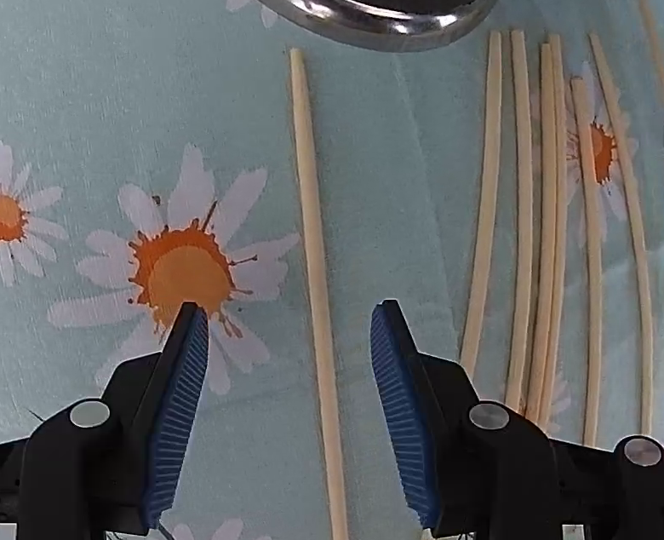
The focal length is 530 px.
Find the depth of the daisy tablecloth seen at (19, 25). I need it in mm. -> 115
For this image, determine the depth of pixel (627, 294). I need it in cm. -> 19.6
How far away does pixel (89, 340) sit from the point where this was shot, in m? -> 0.131
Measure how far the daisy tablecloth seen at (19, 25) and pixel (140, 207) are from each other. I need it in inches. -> 2.5
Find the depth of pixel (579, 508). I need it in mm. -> 72
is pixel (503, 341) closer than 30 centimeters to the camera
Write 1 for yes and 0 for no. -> 1
